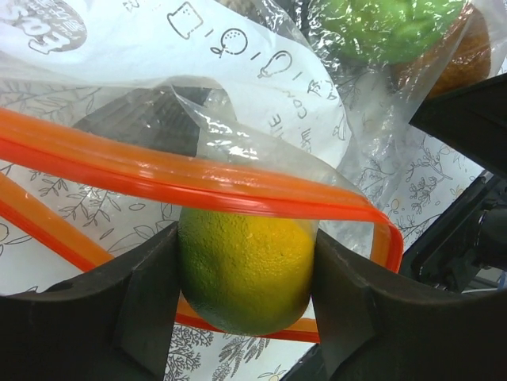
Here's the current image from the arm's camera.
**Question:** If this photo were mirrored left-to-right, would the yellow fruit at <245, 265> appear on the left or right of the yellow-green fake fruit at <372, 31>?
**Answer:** Right

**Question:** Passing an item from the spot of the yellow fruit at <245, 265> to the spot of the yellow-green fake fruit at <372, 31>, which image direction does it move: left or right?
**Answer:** Right

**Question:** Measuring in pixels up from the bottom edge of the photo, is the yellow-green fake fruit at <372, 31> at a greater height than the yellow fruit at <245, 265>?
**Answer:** Yes

